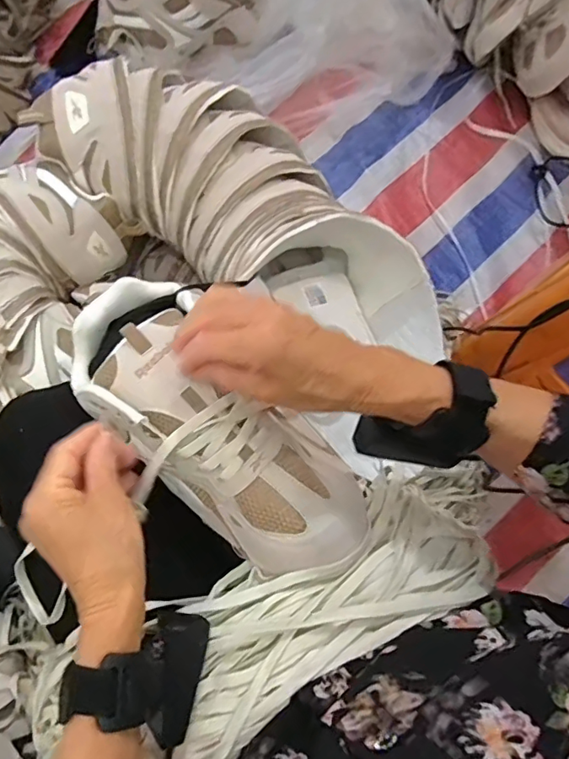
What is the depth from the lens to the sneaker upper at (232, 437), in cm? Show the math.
Opposite edges: (98, 294), (326, 567)
Physical size across the view ≈ 26.9 cm
Size in the image = √((326 - 98)² + (567 - 294)²) = 356 px
Focal length ≈ 520 px
Distance = focal length × physical size / size in the image = 520 × 26.9 / 356 = 39.3 cm
